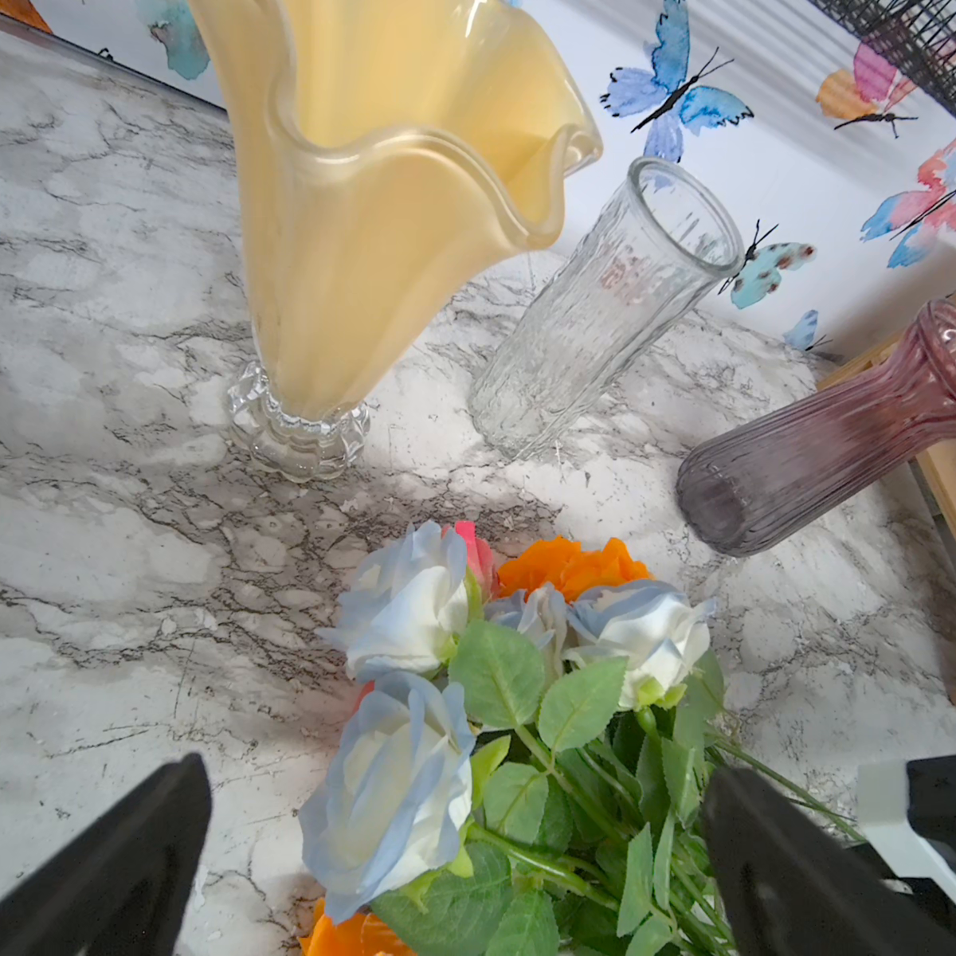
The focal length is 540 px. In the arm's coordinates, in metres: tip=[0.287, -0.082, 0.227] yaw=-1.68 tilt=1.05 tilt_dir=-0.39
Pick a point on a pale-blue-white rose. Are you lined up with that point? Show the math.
Pale-blue-white rose: at (385, 811)
Where the gripper would land if it went straight down: (310, 804)
Offset right in the picture: about 0.020 m
Offset up in the picture: about -0.002 m
Picture right, in the arm's axes = (cos(yaw), sin(yaw)) = (cos(-1.68), sin(-1.68)) = (-0.109, -0.994)
Picture up, in the arm's axes = (-sin(yaw), cos(yaw)) = (0.994, -0.109)
Move = offset right * picture right + offset up * picture up = 0.020 * (-0.109, -0.994) + (-0.002) * (0.994, -0.109) = (-0.004, -0.020) m
New position = tip + move = (0.287, -0.082) + (-0.004, -0.020) = (0.283, -0.102) m
Distance to move = sqrt((-0.004)^2 + (-0.020)^2) = 0.02040 m
Lined up (within 0.02 m)? 0.02040 >= 0.02, so no
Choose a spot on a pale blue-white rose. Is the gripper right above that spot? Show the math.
Pale blue-white rose: at (635, 622)
Where the gripper would land if it went straight down: (310, 804)
Offset right in the picture: about 0.118 m
Offset up in the picture: about 0.062 m
Picture right, in the arm's axes = (cos(yaw), sin(yaw)) = (cos(-1.68), sin(-1.68)) = (-0.109, -0.994)
Picture up, in the arm's axes = (-sin(yaw), cos(yaw)) = (0.994, -0.109)
Move = offset right * picture right + offset up * picture up = 0.118 * (-0.109, -0.994) + 0.062 * (0.994, -0.109) = (0.049, -0.124) m
New position = tip + move = (0.287, -0.082) + (0.049, -0.124) = (0.336, -0.206) m
Distance to move = sqrt(0.049^2 + (-0.124)^2) = 0.133 m
Lined up (within 0.02 m)? 0.133 >= 0.02, so no
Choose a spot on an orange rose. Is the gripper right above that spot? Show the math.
Orange rose: at (550, 562)
Where the gripper would land if it went straight down: (310, 804)
Offset right in the picture: about 0.131 m
Offset up in the picture: about 0.117 m
Picture right, in the arm's axes = (cos(yaw), sin(yaw)) = (cos(-1.68), sin(-1.68)) = (-0.109, -0.994)
Picture up, in the arm's axes = (-sin(yaw), cos(yaw)) = (0.994, -0.109)
Move = offset right * picture right + offset up * picture up = 0.131 * (-0.109, -0.994) + 0.117 * (0.994, -0.109) = (0.102, -0.143) m
New position = tip + move = (0.287, -0.082) + (0.102, -0.143) = (0.389, -0.225) m
Distance to move = sqrt(0.102^2 + (-0.143)^2) = 0.176 m
Lined up (within 0.02 m)? 0.176 >= 0.02, so no
